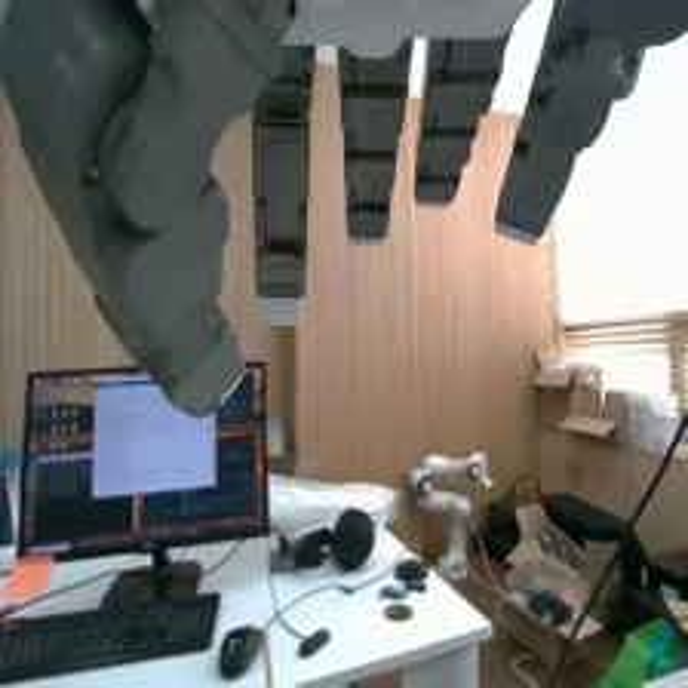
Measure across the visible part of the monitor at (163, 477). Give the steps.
Actual size ≈ 53.0 cm
Edge pixels: (23, 477), (265, 477)
Size in the image = 265 - 23 = 242 px
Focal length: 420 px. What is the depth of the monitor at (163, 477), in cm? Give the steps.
Depth = focal length * actual size / size in the image = 420 * 53.0 / 242 = 92.0 cm
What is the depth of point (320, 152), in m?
2.73
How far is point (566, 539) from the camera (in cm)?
224.3
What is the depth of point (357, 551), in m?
1.01
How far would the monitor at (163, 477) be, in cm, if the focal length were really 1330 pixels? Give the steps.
Depth = focal length * actual size / size in the image = 1330 * 53.0 / 242 = 291.3 cm
